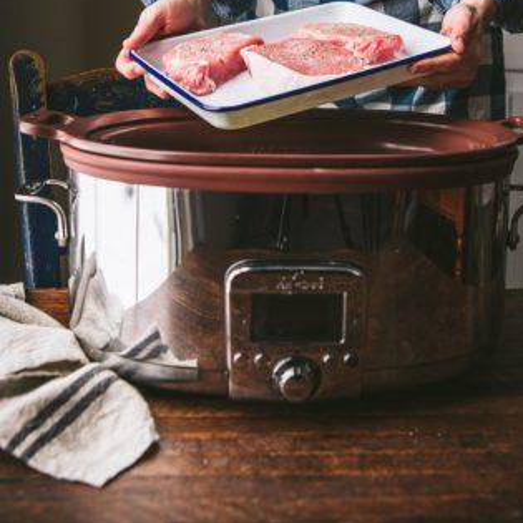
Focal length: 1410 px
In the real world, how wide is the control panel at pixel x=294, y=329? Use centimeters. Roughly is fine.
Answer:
It's about 11 cm across.
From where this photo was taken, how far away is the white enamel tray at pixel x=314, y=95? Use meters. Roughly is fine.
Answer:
Approximately 1.23 m.
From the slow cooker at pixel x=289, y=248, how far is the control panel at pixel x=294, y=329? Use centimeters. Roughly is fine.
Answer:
Best guess: 7 cm.
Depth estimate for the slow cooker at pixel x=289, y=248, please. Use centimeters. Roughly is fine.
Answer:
Depth: 111 cm.
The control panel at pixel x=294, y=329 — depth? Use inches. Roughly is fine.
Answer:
Approximately 45 in.
